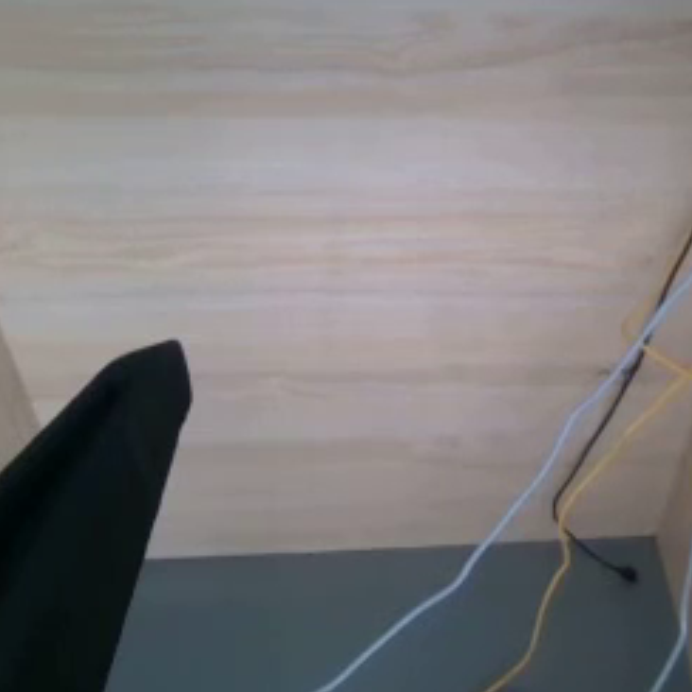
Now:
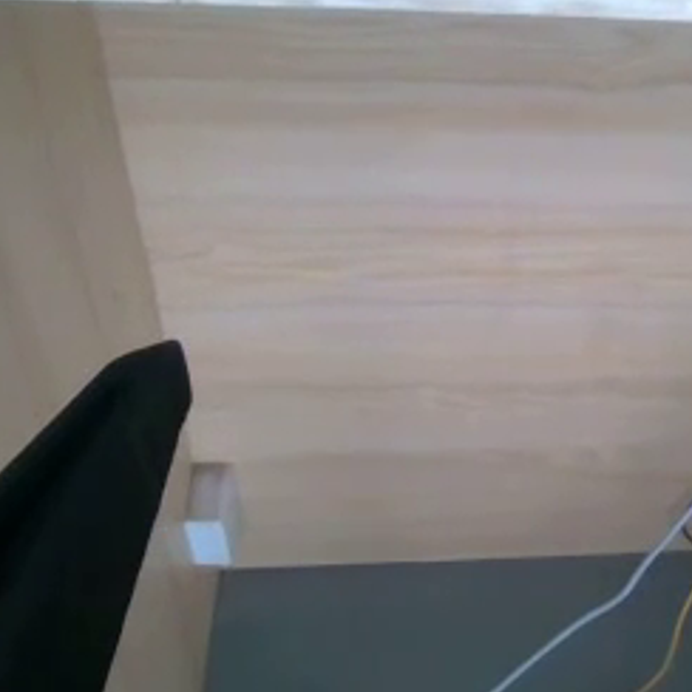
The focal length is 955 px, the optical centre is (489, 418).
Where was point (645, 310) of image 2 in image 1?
[480, 296]
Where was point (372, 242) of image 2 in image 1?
[192, 229]
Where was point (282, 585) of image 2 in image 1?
[158, 573]
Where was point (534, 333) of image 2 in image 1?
[371, 319]
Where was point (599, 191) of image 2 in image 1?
[412, 177]
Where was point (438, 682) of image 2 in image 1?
[303, 668]
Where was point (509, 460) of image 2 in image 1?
[369, 448]
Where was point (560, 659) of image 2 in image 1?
[427, 646]
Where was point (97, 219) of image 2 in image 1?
out of view
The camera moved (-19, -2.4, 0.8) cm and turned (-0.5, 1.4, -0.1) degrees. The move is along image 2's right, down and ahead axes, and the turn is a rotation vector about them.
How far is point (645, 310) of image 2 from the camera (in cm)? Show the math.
Same point in image 1: (480, 296)
Lens distortion: small
Without the rotation = (480, 296) rotated by (0.5, -1.4, 0.1) degrees = (457, 287)
Parallax in x = 457 − 645 = -188 px
Pixels from centre = 457 − 489 = -32 px
Depth = (focal length × move right − pixels from centre × move ahead) / parallax = (955 × (-19) − (-32) × 0.8) / (-188) = (-18145 − (-25.6)) / (-188) = -18119.4 / (-188) = 96.4 cm
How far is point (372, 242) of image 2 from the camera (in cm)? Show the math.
Same point in image 1: (192, 229)
Lens distortion: small
Without the rotation = (192, 229) rotated by (0.5, -1.4, 0.1) degrees = (166, 218)
Parallax in x = 166 − 372 = -206 px
Pixels from centre = 166 − 489 = -323 px
Depth = (focal length × move right − pixels from centre × move ahead) / parallax = (955 × (-19) − (-323) × 0.8) / (-206) = (-18145 − (-258.4)) / (-206) = -17886.6 / (-206) = 86.8 cm
